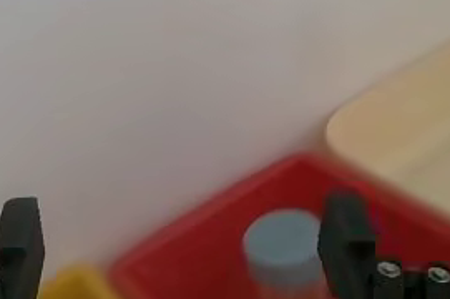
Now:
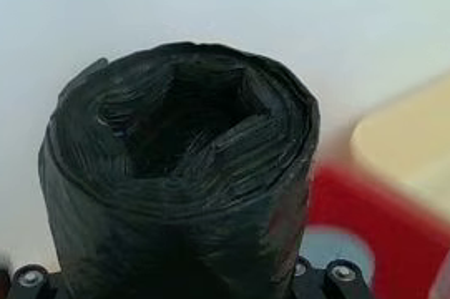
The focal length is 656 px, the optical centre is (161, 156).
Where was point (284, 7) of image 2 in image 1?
[237, 30]
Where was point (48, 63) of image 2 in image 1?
[37, 107]
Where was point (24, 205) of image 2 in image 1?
hidden
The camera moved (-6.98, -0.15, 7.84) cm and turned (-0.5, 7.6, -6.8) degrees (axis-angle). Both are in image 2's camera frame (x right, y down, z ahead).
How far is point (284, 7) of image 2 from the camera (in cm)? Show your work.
In image 1: (237, 30)
Lens distortion: small
With the camera's turn undone = (237, 30) rotated by (0.5, -7.6, 6.8) degrees = (165, 30)
Parallax in x = 165 - 284 = -119 px
Pixels from centre = 165 - 161 = 4 px
Depth = (focal length × move right - pixels from centre × move ahead) / parallax = (656 × (-6.98) - 4 × 7.84) / (-119) = (-4578.88 - 31.36) / (-119) = -4610.24 / (-119) = 38.7 cm
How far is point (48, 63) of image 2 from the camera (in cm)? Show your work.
In image 1: (37, 107)
Lens distortion: small
With the camera's turn undone = (37, 107) rotated by (0.5, -7.6, 6.8) degrees = (-49, 79)
Parallax in x = -49 - 48 = -97 px
Pixels from centre = -49 - 161 = -210 px
Depth = (focal length × move right - pixels from centre × move ahead) / parallax = (656 × (-6.98) - (-210) × 7.84) / (-97) = (-4578.88 - (-1646.4)) / (-97) = -2932.48 / (-97) = 30.2 cm
